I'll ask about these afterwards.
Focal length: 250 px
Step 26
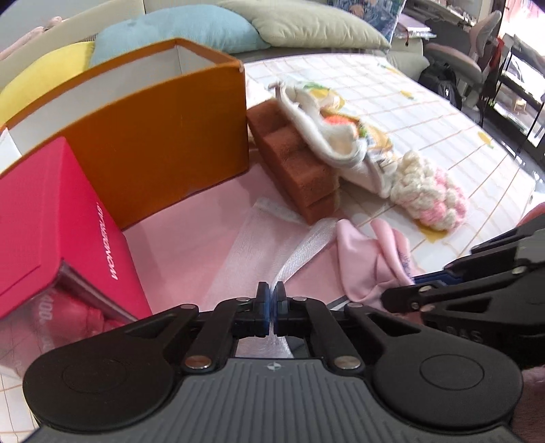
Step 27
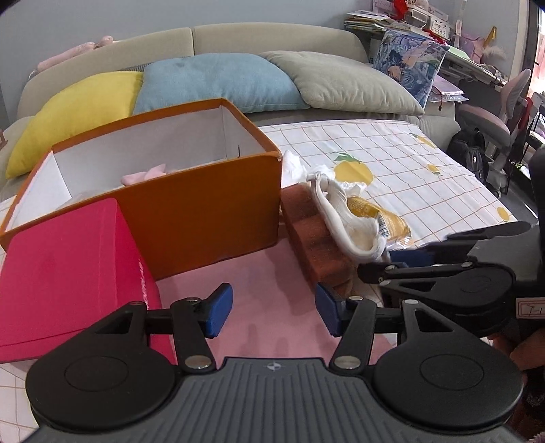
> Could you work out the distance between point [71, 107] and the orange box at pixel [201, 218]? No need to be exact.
The orange box at pixel [201, 218] lies at a distance from point [71, 107] of about 0.57 m.
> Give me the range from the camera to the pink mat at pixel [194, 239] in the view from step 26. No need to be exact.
From the look of it, the pink mat at pixel [194, 239] in the view from step 26 is 0.21 m from the camera.
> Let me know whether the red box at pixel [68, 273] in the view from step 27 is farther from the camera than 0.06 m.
Yes.
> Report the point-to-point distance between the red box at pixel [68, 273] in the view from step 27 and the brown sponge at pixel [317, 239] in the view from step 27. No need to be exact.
The estimated distance from the brown sponge at pixel [317, 239] in the view from step 27 to the red box at pixel [68, 273] in the view from step 27 is 0.19 m.
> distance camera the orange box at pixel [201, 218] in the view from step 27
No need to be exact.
The camera sees the orange box at pixel [201, 218] in the view from step 27 at a depth of 0.22 m.
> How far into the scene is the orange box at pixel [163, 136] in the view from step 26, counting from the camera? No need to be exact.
The scene depth at the orange box at pixel [163, 136] in the view from step 26 is 0.17 m.
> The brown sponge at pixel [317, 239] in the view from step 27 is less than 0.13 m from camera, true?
No.
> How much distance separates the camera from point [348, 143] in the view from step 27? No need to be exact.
The depth of point [348, 143] in the view from step 27 is 0.49 m.
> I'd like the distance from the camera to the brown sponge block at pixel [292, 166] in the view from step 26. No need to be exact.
The photo places the brown sponge block at pixel [292, 166] in the view from step 26 at a depth of 0.17 m.
